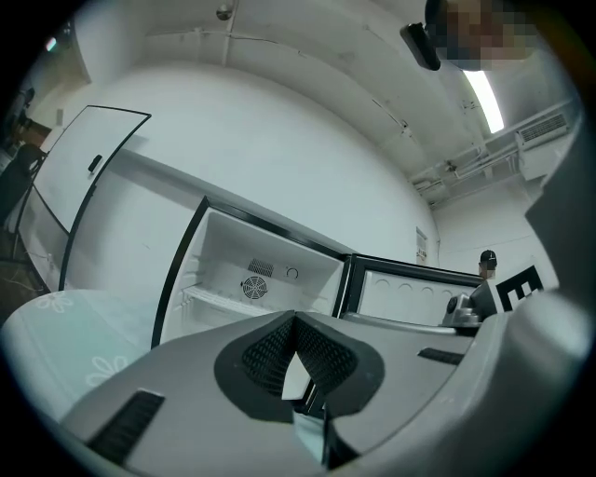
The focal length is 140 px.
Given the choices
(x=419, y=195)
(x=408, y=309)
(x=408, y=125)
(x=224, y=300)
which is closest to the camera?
(x=408, y=309)

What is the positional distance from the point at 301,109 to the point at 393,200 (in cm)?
144.4

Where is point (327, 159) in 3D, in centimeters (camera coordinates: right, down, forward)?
(25.5, -68.7, 112.1)

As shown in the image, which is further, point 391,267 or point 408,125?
point 408,125

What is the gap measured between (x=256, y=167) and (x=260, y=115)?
1.912 ft

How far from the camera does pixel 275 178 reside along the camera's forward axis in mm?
884

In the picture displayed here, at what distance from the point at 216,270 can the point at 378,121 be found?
214.3cm

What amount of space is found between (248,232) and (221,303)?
0.591ft

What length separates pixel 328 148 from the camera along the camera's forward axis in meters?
1.159

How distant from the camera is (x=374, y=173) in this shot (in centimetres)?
140.0

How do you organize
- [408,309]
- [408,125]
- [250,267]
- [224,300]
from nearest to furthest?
[408,309] → [224,300] → [250,267] → [408,125]

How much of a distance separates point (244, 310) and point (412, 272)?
16.18 inches

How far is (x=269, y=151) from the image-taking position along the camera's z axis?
0.906 metres

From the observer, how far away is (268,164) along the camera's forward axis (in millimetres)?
884

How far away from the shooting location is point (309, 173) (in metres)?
1.008

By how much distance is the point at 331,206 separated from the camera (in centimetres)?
104.3

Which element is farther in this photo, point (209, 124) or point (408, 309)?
point (209, 124)

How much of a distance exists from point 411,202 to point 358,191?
116.6cm

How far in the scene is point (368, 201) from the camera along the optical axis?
1242 millimetres

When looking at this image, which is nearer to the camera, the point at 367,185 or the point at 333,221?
the point at 333,221

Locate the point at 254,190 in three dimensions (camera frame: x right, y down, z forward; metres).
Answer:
(-0.265, -0.293, 0.814)

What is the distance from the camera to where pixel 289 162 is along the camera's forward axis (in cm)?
95.2

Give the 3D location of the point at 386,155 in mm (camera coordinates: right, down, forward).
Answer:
(1246, -1182, 1632)
